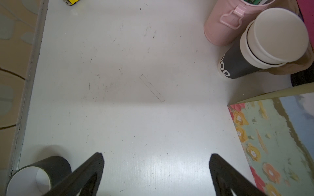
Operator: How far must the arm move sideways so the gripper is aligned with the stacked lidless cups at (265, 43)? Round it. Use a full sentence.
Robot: The side offset from the fingertips to the stacked lidless cups at (265, 43) works out to 0.18 m right.
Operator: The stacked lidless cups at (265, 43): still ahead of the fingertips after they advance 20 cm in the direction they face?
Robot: No.
